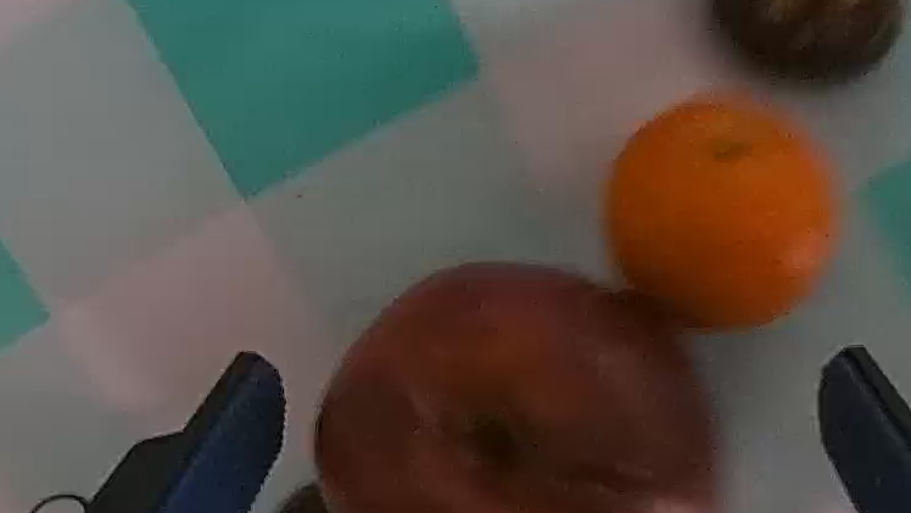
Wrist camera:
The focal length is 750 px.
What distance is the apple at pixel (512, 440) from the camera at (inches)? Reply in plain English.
The apple at pixel (512, 440) appears at a camera distance of 3.8 inches.

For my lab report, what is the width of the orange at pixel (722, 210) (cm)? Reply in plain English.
The true width of the orange at pixel (722, 210) is 4.0 centimeters.

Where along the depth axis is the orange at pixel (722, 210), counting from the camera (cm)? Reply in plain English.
The estimated depth of the orange at pixel (722, 210) from the camera is 11.8 centimeters.

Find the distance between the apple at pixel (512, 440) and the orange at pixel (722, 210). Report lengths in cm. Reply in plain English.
As the crow flies, the apple at pixel (512, 440) to the orange at pixel (722, 210) is 4.9 centimeters.

